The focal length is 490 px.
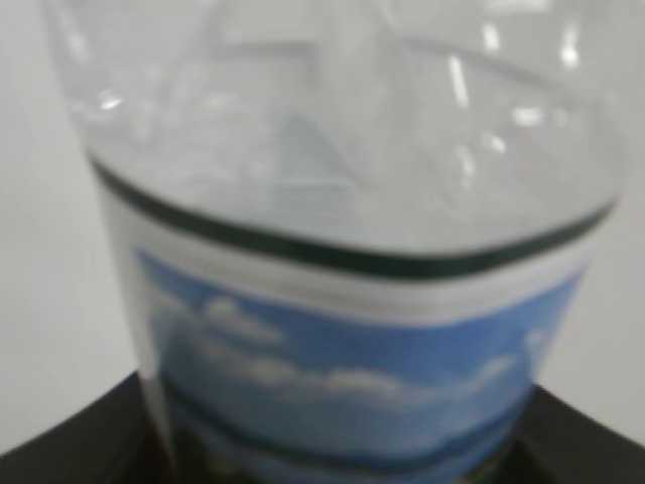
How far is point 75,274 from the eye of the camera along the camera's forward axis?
0.330 meters

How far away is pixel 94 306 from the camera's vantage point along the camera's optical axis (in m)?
0.338

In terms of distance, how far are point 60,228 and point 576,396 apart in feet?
1.151

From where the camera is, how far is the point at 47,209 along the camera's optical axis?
0.323 m

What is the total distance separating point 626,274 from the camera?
12.71 inches

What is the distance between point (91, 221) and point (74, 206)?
17mm

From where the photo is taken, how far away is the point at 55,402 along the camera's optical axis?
11.33 inches

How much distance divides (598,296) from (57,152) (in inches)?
14.74

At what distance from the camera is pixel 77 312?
0.323 meters

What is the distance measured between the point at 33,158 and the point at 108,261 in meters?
0.086

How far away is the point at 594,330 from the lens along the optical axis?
31.9 centimetres

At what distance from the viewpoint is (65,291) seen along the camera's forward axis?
1.040ft

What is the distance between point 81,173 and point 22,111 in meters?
0.056

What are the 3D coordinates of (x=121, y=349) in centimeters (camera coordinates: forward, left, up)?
(35.3, 14.4, -8.9)

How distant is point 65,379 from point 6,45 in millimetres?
219

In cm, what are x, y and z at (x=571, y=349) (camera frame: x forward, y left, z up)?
(31.7, -15.7, -8.0)

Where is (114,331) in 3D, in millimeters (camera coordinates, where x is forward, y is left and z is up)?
(351, 148, -76)

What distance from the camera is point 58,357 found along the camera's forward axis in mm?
299
